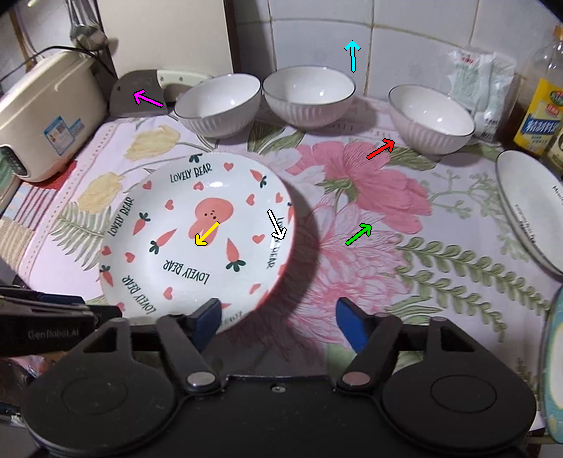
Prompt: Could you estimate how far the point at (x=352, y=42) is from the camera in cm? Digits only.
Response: 28.8

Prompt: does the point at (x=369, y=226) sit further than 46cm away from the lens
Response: no

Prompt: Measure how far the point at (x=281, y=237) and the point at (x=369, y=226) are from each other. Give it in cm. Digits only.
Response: 9.0

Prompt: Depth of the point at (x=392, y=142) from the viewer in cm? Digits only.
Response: 30.1

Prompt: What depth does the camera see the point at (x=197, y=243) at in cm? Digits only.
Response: 24.4

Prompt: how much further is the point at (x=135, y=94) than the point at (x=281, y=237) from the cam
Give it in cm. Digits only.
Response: 15.0

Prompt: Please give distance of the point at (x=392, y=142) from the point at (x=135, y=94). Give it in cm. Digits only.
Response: 43.8

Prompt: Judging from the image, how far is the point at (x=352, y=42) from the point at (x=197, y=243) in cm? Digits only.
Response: 35.2

